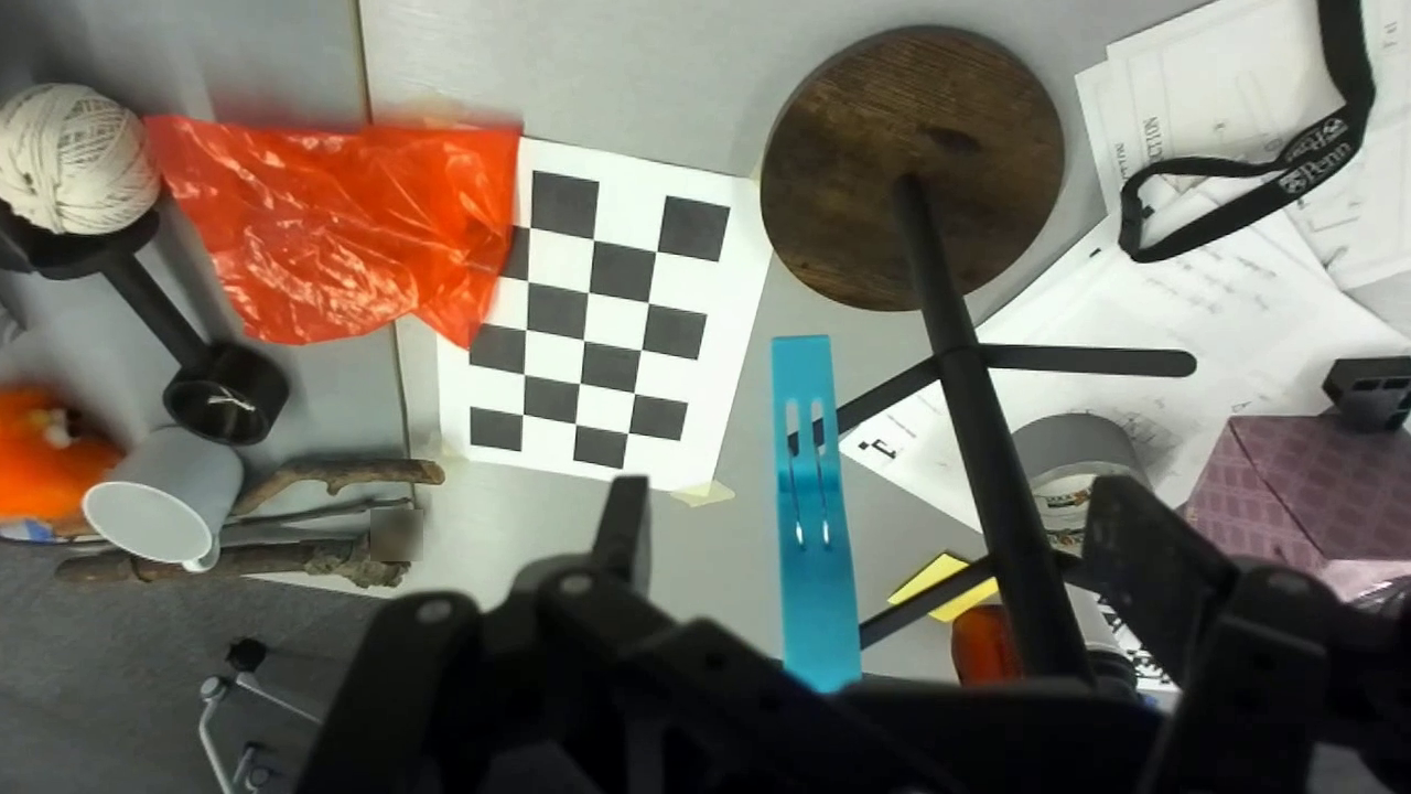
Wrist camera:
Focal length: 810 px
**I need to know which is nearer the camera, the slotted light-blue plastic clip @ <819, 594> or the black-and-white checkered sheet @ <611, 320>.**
The slotted light-blue plastic clip.

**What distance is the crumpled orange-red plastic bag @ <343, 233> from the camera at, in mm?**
Roughly 493 millimetres.

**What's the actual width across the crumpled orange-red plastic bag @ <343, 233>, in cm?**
Roughly 18.6 centimetres.

